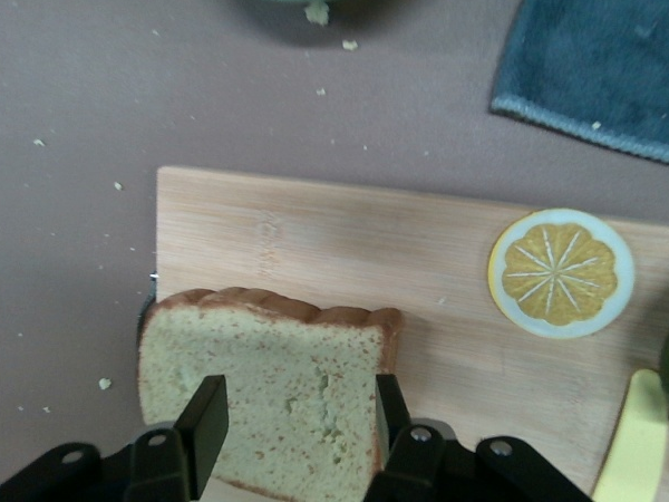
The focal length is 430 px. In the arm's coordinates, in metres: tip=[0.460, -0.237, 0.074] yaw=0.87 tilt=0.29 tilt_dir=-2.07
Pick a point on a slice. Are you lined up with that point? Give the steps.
Slice: pixel (265, 386)
Spot straight below the gripper: (333, 342)
Gap right in the image ≈ -0.037 m
Gap up in the image ≈ -0.029 m
Image right, in the arm's axes = (cos(yaw), sin(yaw)) = (cos(0.87), sin(0.87)) = (0.645, 0.764)
Image up, in the arm's axes = (-sin(yaw), cos(yaw)) = (-0.764, 0.645)
Move = gap right × image right + gap up × image up = -0.037 × (0.645, 0.764) + (-0.029) × (-0.764, 0.645) = (-0.002, -0.047) m
Goal = tip + move = (0.460, -0.237) + (-0.002, -0.047) = (0.458, -0.284) m
Distance to move = √((-0.002)² + (-0.047)²) = 0.047 m
Lined up (within 0.02 m)? 0.047 ≥ 0.02, so no
